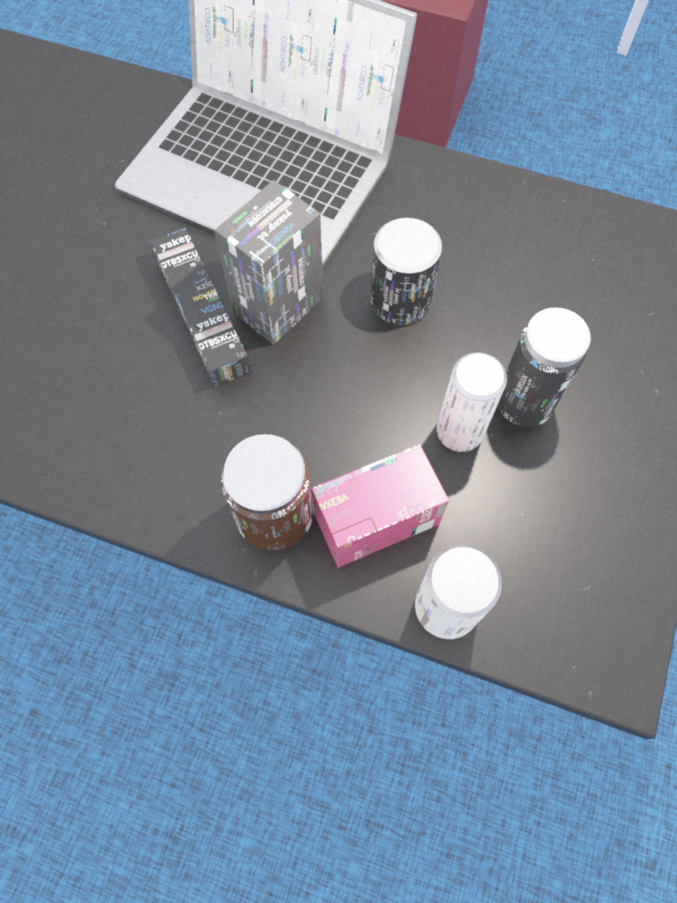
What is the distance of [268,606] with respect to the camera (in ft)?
5.305

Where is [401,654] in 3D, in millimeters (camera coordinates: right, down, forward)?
(133, 429, 1577)

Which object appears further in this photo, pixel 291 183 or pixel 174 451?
pixel 291 183

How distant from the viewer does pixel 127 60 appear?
2.259m

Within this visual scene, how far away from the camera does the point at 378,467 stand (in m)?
0.746

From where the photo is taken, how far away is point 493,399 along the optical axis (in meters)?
0.721

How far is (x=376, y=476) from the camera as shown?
2.435 ft

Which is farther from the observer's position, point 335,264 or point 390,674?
point 390,674

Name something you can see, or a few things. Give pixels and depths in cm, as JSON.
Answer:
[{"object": "can", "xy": [471, 401], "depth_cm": 72.2}]

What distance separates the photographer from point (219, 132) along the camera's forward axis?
100.5 cm

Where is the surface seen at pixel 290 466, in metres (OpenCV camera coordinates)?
(-0.044, 0.013, 0.690)

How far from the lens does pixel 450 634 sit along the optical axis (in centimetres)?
72.7

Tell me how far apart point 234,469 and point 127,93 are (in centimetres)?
66.4

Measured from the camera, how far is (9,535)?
5.510ft

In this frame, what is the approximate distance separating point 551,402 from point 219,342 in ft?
1.217

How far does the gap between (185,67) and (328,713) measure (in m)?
1.888

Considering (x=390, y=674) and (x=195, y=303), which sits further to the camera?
(x=390, y=674)

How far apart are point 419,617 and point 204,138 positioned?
689mm
